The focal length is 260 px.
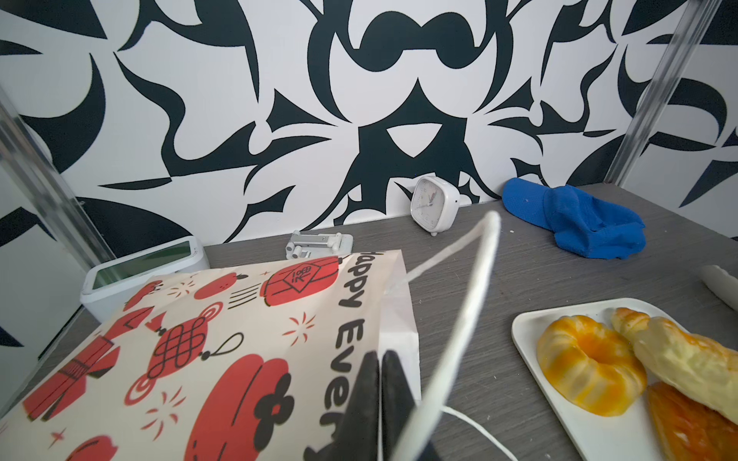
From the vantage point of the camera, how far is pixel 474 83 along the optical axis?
1.649 ft

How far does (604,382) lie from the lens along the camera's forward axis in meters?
0.246

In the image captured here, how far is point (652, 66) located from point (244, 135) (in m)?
0.893

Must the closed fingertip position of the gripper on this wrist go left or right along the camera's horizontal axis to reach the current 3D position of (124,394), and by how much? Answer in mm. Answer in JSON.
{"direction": "left", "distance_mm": 132}

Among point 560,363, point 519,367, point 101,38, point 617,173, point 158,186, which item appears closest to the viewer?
point 560,363

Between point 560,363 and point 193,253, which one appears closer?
point 560,363

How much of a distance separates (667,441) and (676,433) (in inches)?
0.40

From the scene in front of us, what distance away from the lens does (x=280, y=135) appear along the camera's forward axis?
1.496ft

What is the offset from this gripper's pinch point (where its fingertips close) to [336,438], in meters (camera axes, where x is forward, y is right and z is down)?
(-0.036, -0.009, -0.005)

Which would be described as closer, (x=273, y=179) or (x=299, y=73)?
(x=299, y=73)

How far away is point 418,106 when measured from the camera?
1.626 ft

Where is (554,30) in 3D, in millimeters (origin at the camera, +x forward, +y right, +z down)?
(490, 336, -339)

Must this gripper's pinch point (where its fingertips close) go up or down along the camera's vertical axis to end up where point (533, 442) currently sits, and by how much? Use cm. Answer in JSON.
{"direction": "down", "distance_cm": 14.8}

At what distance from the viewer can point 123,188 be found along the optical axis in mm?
429

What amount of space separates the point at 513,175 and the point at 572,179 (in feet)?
0.666

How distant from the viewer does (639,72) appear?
0.587 metres

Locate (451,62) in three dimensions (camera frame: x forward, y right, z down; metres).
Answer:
(0.471, 0.132, -0.271)

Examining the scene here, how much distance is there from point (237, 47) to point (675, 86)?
90.9cm

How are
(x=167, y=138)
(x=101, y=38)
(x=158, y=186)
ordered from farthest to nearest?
(x=158, y=186)
(x=167, y=138)
(x=101, y=38)

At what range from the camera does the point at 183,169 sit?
439 millimetres

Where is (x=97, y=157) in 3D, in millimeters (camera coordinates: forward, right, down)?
(400, -439, -91)

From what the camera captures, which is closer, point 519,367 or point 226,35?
point 519,367

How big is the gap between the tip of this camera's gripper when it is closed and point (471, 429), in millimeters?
234

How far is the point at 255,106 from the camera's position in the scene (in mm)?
425

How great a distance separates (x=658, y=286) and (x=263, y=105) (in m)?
0.684

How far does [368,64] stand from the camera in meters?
0.438

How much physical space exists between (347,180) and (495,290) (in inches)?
12.94
